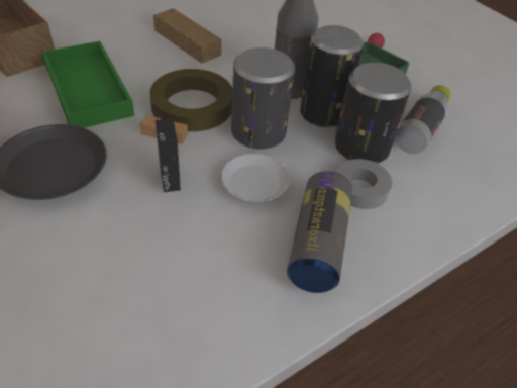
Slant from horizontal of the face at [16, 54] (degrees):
90
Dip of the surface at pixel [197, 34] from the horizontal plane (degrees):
0
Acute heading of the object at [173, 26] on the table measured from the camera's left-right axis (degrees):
47
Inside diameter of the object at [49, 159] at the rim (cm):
13
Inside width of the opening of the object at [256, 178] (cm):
8
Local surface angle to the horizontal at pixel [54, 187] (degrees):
0
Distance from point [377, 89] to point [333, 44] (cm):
9
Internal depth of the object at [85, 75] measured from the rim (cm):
2
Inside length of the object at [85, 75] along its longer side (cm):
15
